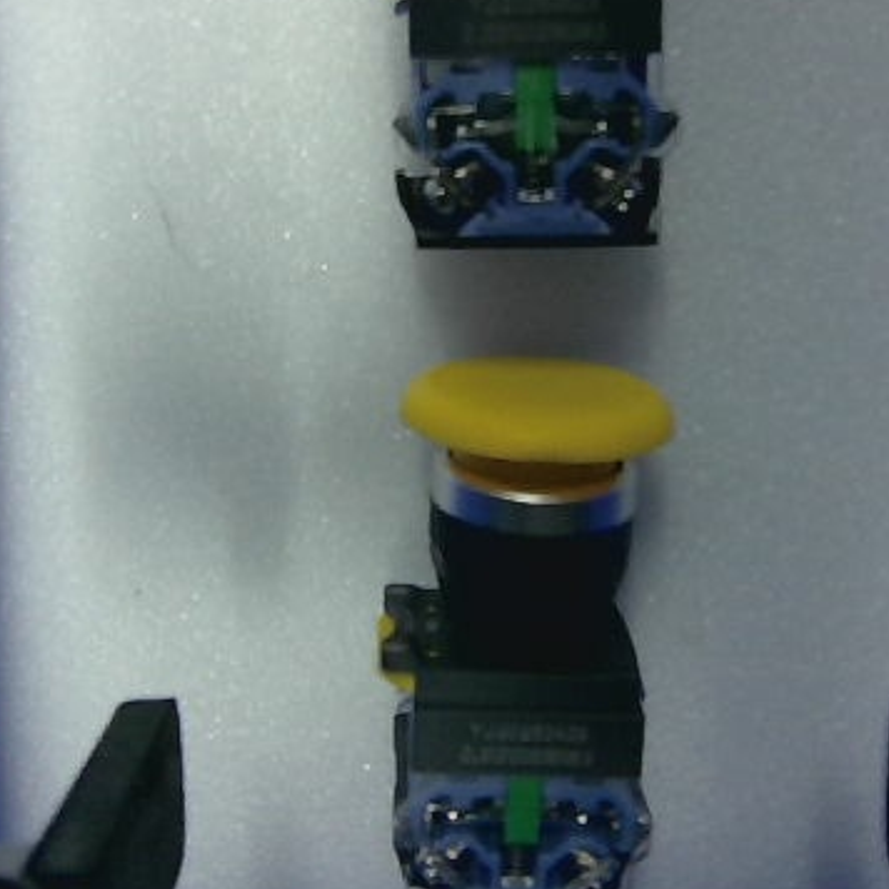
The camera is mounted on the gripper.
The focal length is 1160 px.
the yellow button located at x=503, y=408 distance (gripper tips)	4 cm
